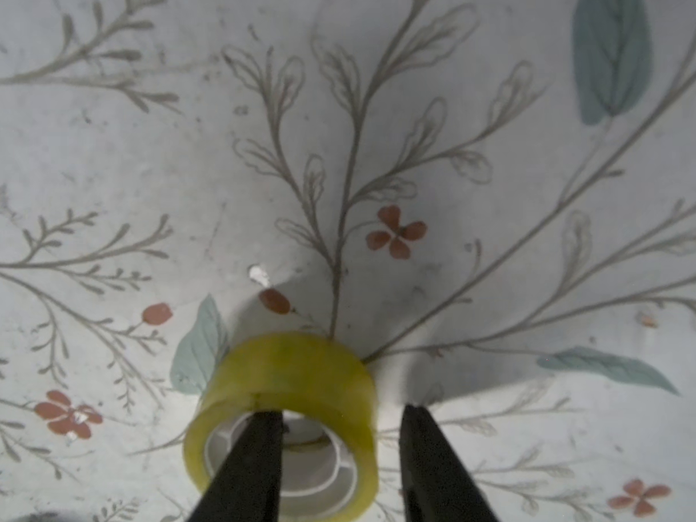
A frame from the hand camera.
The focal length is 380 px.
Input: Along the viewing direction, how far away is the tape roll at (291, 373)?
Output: I'd say 8.6 cm.
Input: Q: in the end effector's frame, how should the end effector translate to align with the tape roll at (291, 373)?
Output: Adjust 1.3 cm left and 1.8 cm up.
